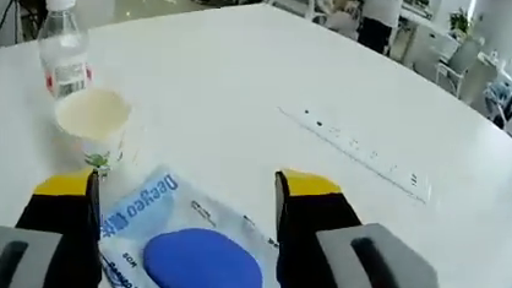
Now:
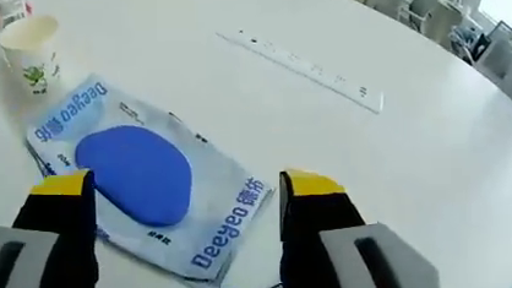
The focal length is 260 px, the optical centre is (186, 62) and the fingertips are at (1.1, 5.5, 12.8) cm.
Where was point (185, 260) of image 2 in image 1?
out of view
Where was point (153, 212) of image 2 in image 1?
out of view
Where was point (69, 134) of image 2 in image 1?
[135, 231]
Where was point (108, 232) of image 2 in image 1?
out of view
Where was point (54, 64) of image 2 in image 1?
[119, 151]
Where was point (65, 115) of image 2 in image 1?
[131, 211]
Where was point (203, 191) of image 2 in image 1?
out of view
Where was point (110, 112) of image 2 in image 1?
[181, 210]
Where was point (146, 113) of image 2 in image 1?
[219, 213]
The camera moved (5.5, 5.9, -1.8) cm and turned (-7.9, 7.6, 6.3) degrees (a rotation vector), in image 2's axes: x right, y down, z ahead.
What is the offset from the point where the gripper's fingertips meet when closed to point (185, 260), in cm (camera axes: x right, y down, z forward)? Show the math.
Match in image 1: out of view, so can't triangulate
Depth ≈ 14.0 cm
Right of the camera ≈ -0.1 cm
Down from the camera ≈ 13.6 cm
From the fingertips = (right, down, depth) - fingertips = (-0.1, 13.6, 14.0) - (1.1, 5.5, 12.8) = (-1.2, 8.1, 1.2) cm
Would closing now pinch that exact spot? no
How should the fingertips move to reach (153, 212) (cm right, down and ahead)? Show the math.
Match in image 1: out of view, so can't triangulate
Depth ≈ 17.1 cm
Right of the camera ≈ -2.5 cm
Down from the camera ≈ 11.4 cm
From the fingertips = (right, down, depth) - fingertips = (-2.5, 11.4, 17.1) - (1.1, 5.5, 12.8) = (-3.6, 5.9, 4.3) cm
Would closing now pinch that exact spot? no
